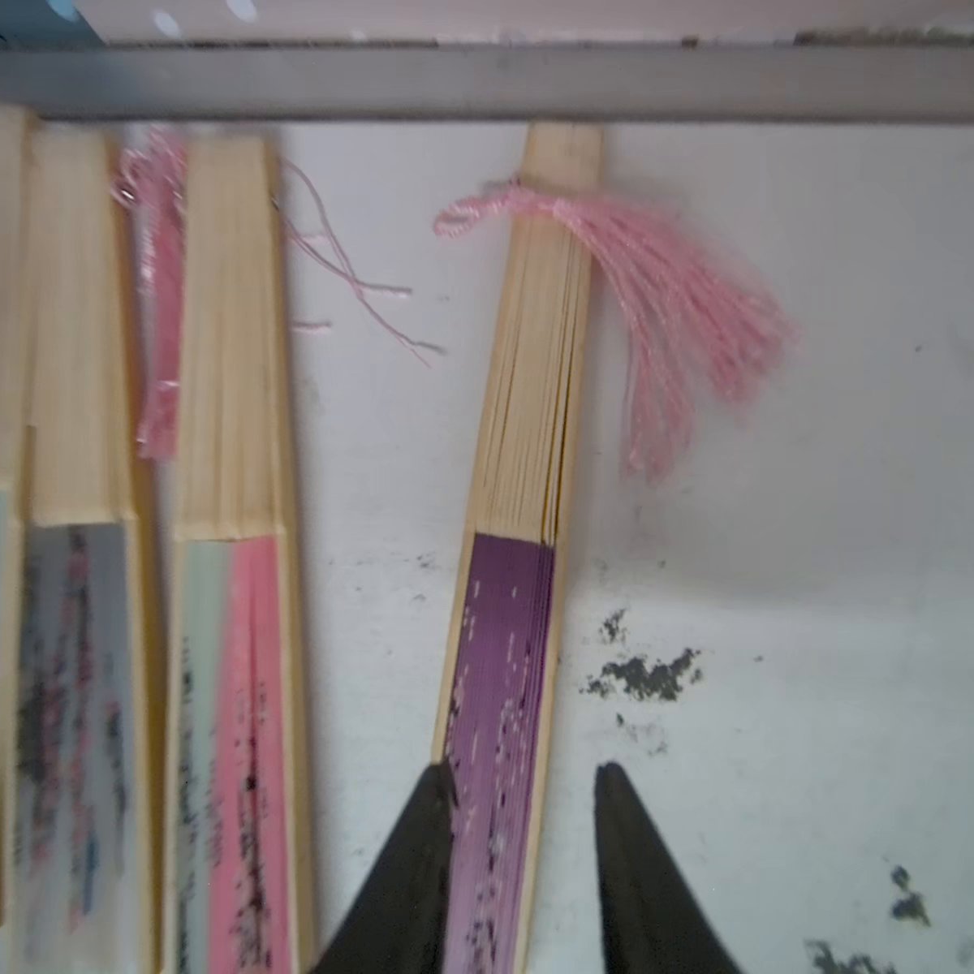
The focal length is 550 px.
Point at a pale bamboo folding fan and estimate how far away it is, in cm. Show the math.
Position in the image: (236, 877)
Endpoints: (176, 555), (297, 555)
Span in pixels = 297 - 176 = 121 px
Actual span ~ 3.1 cm
Distance = focal length * actual span / span in pixels = 550 * 3.1 / 121 = 14.1 cm
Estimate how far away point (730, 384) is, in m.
0.142
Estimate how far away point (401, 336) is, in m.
0.146
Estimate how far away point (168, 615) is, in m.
0.140
